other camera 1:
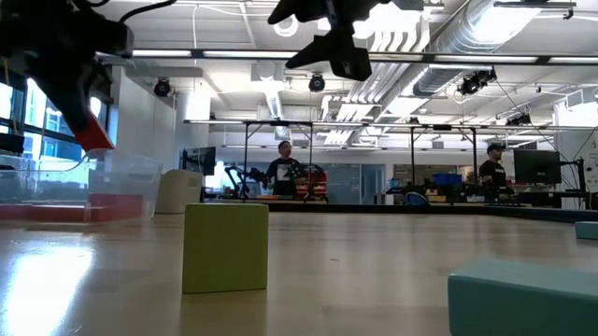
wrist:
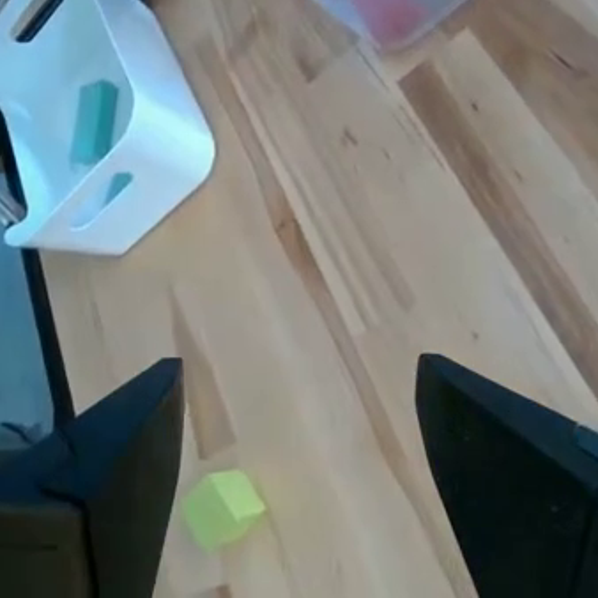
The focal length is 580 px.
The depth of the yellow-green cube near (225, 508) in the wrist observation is 12 inches.
